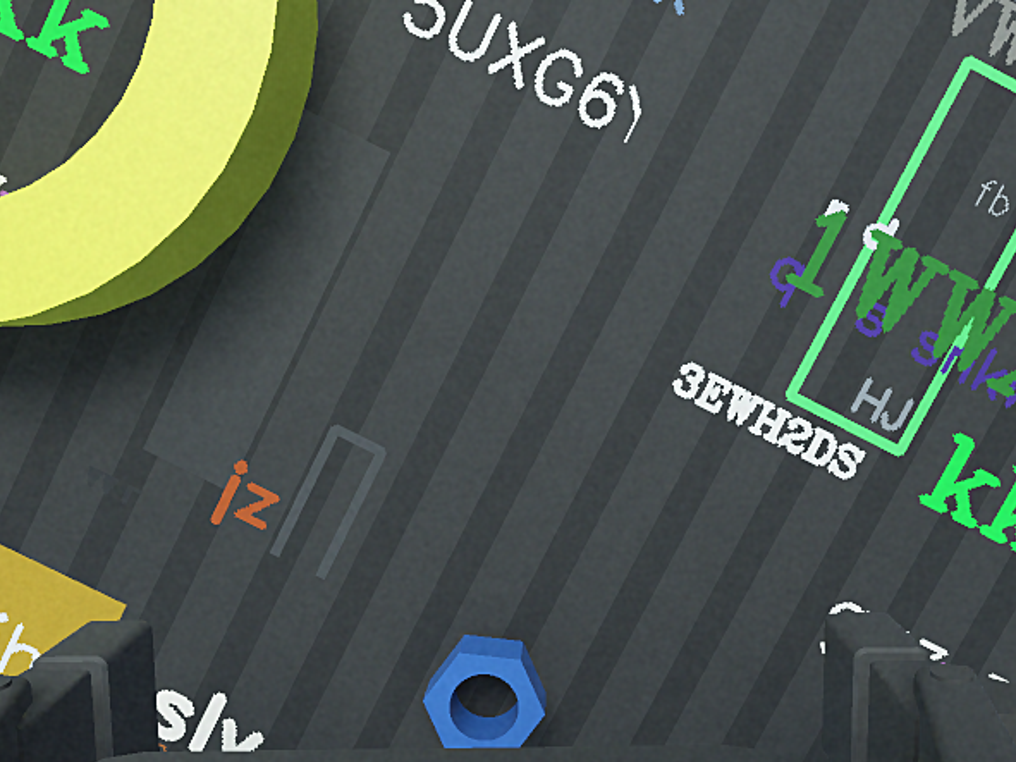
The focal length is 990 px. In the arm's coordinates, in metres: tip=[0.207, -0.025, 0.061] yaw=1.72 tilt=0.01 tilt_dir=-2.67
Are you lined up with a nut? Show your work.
Nut: at (470, 725)
Spot straight below the gripper: (511, 582)
Error right in the image ≈ -0.008 m
Error up in the image ≈ -0.025 m
Image right, in the arm's axes = (cos(yaw), sin(yaw)) = (cos(1.72), sin(1.72)) = (-0.149, 0.989)
Image up, in the arm's axes = (-sin(yaw), cos(yaw)) = (-0.989, -0.149)
Move = error right * image right + error up * image up = -0.008 * (-0.149, 0.989) + (-0.025) * (-0.989, -0.149) = (0.026, -0.004) m
Goal = tip + move = (0.207, -0.025) + (0.026, -0.004) = (0.233, -0.029) m
Distance to move = sqrt(0.026^2 + (-0.004)^2) = 0.026 m
Lined up (within 0.02 m)? 0.026 >= 0.02, so no
